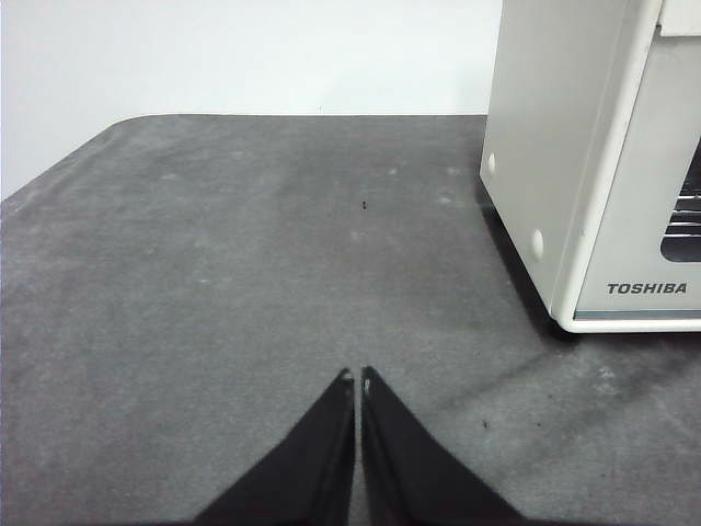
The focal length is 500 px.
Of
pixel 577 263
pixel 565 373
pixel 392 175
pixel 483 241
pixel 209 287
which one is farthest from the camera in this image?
pixel 392 175

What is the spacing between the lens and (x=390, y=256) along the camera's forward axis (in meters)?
0.388

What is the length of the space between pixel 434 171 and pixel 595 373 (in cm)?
29.9

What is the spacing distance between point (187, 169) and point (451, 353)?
14.83 inches

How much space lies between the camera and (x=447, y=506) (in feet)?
0.221

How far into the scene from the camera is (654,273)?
0.253 meters

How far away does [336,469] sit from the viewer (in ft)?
0.266

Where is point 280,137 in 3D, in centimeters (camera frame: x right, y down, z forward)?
(-9.8, -15.8, 62.5)

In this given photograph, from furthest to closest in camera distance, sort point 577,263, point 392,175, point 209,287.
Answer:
point 392,175 → point 209,287 → point 577,263

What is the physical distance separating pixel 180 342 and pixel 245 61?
0.470 m

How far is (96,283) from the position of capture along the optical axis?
0.362 m

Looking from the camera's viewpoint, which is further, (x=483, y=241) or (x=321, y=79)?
(x=321, y=79)

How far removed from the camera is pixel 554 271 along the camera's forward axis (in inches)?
10.68

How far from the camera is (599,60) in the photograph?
0.711ft

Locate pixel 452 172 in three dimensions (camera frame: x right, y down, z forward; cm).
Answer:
(9.9, -9.6, 52.5)

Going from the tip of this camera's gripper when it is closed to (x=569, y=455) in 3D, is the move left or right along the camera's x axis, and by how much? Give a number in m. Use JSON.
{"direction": "right", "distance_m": 0.100}

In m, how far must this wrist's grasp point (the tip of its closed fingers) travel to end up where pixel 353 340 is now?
0.176

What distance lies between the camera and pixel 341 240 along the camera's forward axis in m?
0.410

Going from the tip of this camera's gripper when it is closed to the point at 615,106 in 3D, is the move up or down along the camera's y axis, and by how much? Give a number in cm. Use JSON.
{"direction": "up", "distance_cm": 9.2}

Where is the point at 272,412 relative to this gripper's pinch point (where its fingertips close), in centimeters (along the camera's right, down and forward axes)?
(-4.5, 5.1, 12.9)

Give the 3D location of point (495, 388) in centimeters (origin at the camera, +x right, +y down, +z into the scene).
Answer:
(7.5, 6.9, 27.3)

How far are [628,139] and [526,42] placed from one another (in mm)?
132

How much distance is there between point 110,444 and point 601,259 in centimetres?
26.0

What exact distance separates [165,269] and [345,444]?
322 millimetres

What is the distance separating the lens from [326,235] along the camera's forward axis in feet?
1.371

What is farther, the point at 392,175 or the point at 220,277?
the point at 392,175

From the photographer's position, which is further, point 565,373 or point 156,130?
point 156,130
